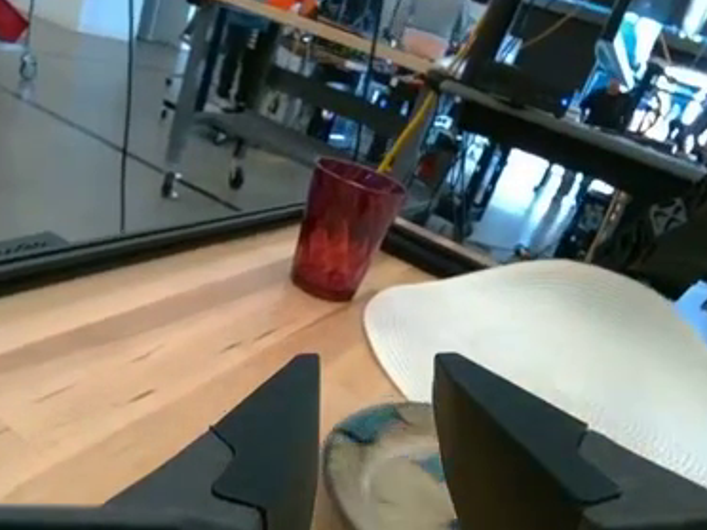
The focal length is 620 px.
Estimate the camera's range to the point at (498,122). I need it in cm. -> From where the picture was taken, the point at (498,122) is about 104.3 cm away.
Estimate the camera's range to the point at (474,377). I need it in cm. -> From where the picture was taken, the point at (474,377) is about 9.4 cm away.
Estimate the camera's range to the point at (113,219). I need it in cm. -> From where the picture was taken, the point at (113,219) is about 255.4 cm away.
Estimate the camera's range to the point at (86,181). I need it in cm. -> From where the picture was taken, the point at (86,181) is about 284.7 cm away.
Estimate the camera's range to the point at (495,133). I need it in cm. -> From where the picture was taken, the point at (495,133) is about 105.2 cm away.
